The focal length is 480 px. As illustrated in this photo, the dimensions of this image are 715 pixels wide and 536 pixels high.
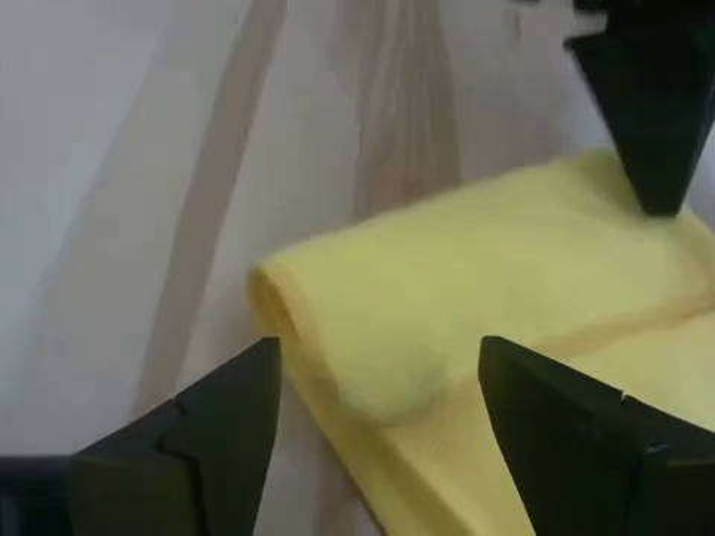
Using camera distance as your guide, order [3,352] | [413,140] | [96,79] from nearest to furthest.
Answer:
[3,352], [96,79], [413,140]

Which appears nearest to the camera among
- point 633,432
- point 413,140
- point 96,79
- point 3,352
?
point 633,432

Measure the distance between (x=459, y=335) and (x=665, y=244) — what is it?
0.110 metres

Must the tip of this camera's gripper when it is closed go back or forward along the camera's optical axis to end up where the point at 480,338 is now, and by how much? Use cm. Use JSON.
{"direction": "forward", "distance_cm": 3.1}

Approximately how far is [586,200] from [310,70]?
125 mm

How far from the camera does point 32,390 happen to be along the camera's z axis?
117 millimetres

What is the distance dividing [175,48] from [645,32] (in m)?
0.172

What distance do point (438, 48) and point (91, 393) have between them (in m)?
0.225

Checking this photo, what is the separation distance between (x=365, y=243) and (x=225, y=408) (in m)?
0.081

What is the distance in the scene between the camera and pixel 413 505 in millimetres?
129

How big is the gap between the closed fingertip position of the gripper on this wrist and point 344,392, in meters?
0.019

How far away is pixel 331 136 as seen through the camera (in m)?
0.195

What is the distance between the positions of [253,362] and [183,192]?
9.3 cm

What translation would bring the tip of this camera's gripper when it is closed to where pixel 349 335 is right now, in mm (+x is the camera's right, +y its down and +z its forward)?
(-7, -1, 16)

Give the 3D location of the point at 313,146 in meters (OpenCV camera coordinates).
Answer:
(-0.017, -0.048, 0.189)

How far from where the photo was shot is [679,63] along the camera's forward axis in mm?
169

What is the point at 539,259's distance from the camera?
0.536 feet

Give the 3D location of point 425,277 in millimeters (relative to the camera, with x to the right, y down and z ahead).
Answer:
(20, 3, 142)

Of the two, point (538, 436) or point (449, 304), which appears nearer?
point (538, 436)

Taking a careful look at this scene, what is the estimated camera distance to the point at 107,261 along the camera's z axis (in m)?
0.139

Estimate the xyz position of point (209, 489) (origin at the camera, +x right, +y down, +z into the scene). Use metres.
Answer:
(-0.019, 0.028, 0.061)

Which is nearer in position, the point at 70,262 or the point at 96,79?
the point at 70,262

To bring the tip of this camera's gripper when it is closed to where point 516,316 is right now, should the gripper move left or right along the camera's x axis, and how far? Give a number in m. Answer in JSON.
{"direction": "right", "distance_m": 0.043}

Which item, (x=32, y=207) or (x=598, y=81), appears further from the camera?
(x=598, y=81)

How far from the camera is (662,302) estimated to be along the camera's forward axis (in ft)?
0.596

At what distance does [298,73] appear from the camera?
0.676ft

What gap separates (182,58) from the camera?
0.187 m
